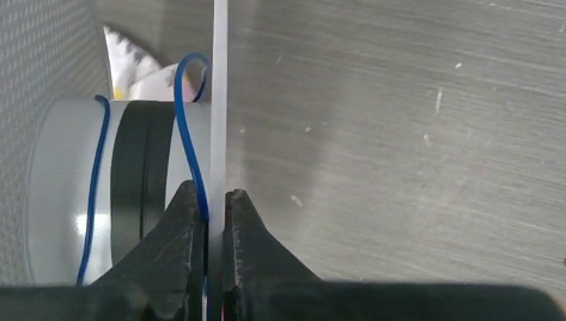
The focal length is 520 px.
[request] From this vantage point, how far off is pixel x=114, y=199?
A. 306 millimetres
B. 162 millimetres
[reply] B. 162 millimetres
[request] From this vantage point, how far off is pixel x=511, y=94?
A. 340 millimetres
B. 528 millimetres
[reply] A. 340 millimetres
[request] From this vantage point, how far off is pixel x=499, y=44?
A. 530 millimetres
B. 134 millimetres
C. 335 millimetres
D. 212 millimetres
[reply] C. 335 millimetres
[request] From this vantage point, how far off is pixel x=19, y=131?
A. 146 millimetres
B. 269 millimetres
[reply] A. 146 millimetres
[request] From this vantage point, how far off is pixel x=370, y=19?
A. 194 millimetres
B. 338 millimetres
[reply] B. 338 millimetres
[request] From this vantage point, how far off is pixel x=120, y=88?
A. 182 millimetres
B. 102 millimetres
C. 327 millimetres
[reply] C. 327 millimetres
